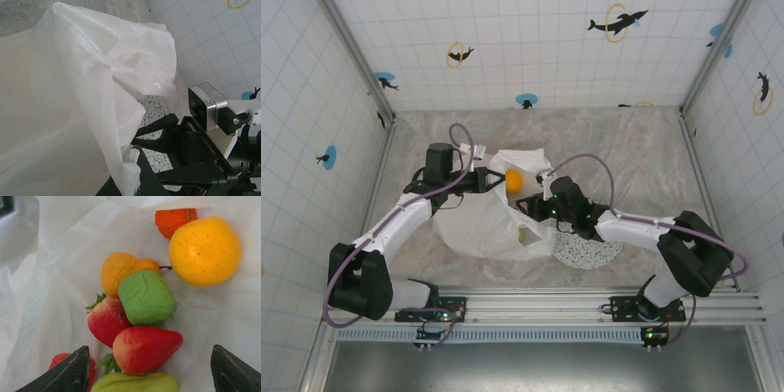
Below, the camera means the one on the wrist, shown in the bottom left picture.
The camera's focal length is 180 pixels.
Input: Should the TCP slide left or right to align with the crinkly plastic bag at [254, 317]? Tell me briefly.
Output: Hmm, right.
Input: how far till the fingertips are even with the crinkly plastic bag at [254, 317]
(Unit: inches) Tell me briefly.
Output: 3.3 inches forward.
